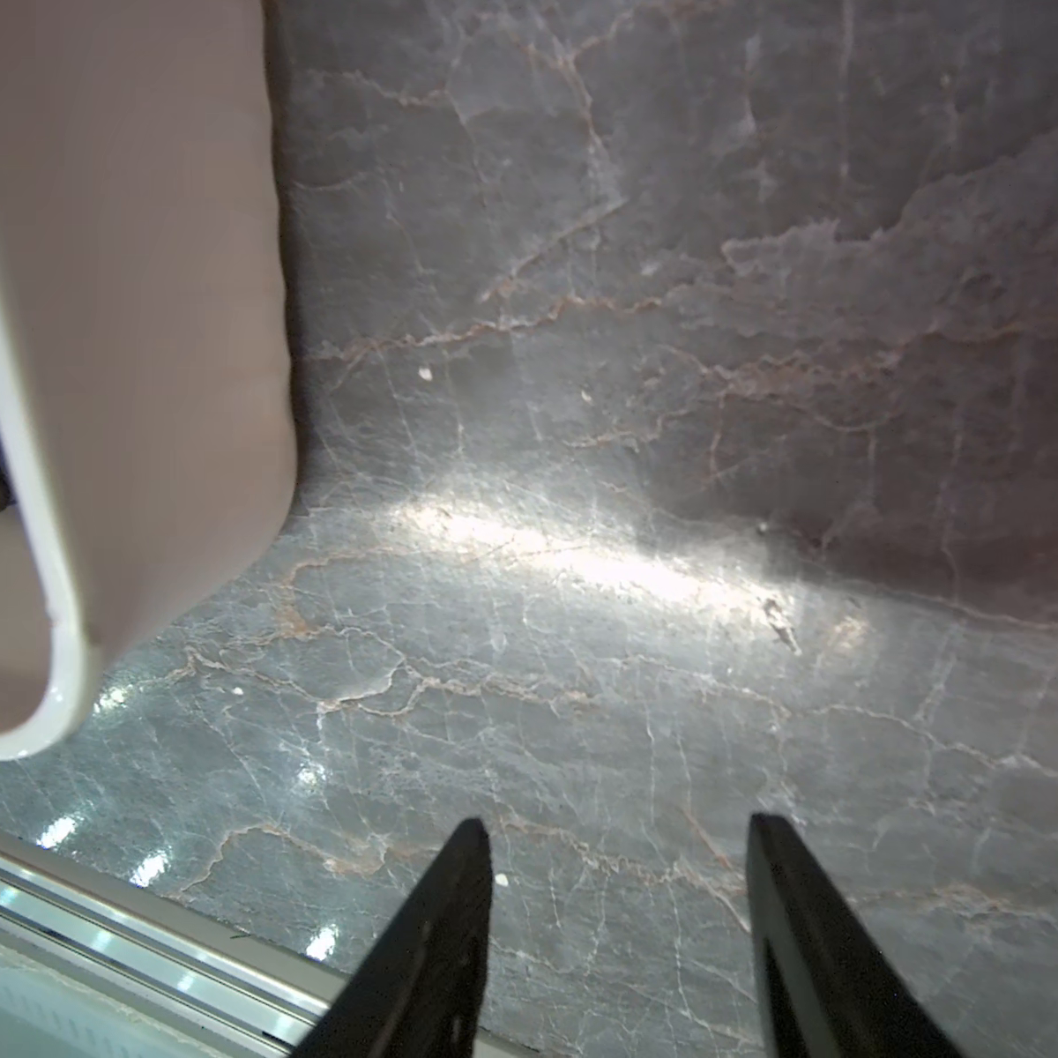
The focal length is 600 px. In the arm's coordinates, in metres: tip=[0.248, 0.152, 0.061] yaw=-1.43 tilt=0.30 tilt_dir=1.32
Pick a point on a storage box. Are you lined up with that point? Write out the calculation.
Storage box: at (150, 368)
Spot straight below the gripper: (684, 666)
Gap right in the image ≈ -0.085 m
Gap up in the image ≈ 0.069 m
Image right, in the arm's axes = (cos(yaw), sin(yaw)) = (cos(-1.43), sin(-1.43)) = (0.140, -0.990)
Image up, in the arm's axes = (-sin(yaw), cos(yaw)) = (0.990, 0.140)
Move = gap right * image right + gap up * image up = -0.085 * (0.140, -0.990) + 0.069 * (0.990, 0.140) = (0.056, 0.094) m
Goal = tip + move = (0.248, 0.152) + (0.056, 0.094) = (0.304, 0.246) m
Length of the move = sqrt(0.056^2 + 0.094^2) = 0.109 m
Lined up (within 0.02 m)? 0.109 >= 0.02, so no
